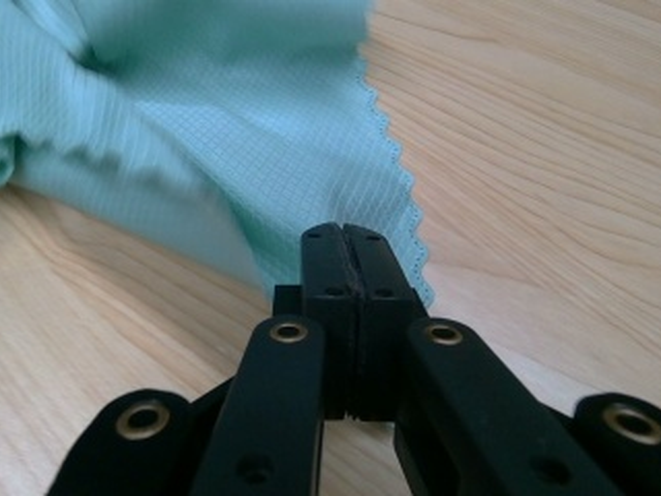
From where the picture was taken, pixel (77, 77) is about 14.0 centimetres away.
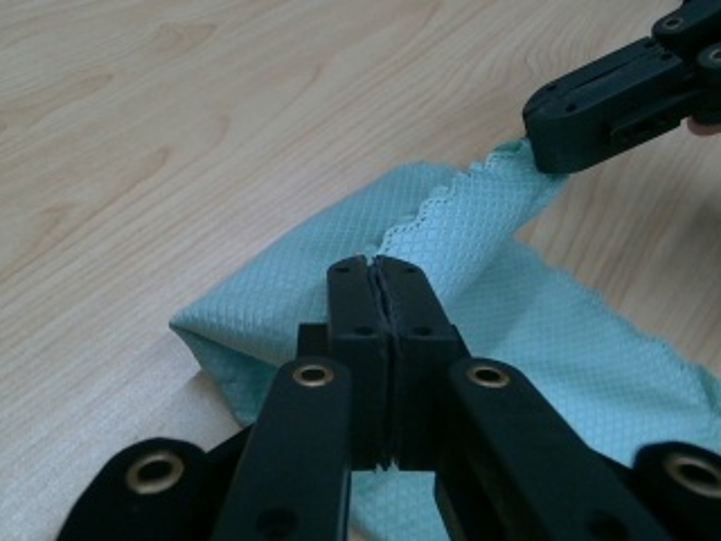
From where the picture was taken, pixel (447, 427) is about 7.1 centimetres away.
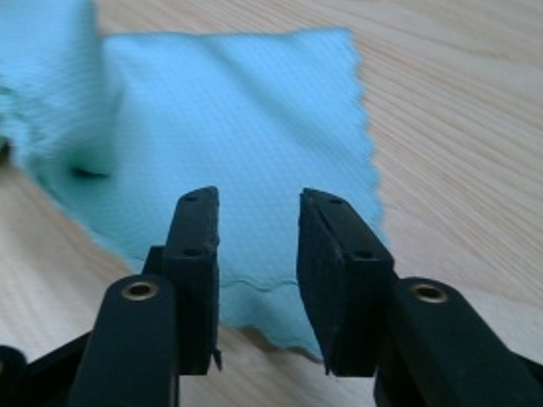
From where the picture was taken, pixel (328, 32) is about 19.6 centimetres away.
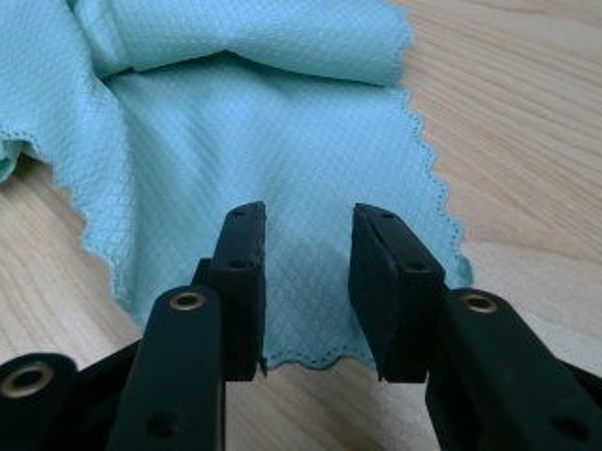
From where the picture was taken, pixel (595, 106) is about 14.5 centimetres away.
